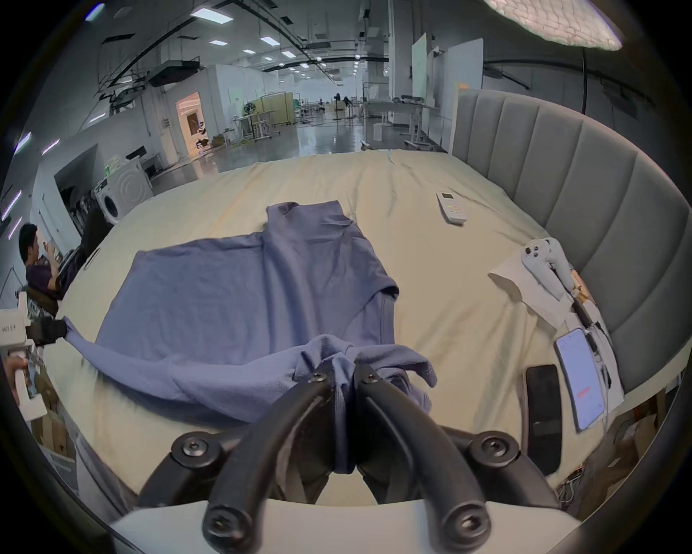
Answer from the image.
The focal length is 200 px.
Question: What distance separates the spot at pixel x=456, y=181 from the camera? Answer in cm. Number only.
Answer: 54.6

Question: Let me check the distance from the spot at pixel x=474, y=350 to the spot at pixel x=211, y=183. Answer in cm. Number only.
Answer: 103.0

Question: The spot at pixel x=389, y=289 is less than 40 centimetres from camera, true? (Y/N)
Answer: Y.

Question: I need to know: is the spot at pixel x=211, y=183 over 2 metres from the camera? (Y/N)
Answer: N.

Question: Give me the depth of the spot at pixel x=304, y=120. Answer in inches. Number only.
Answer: 199.8

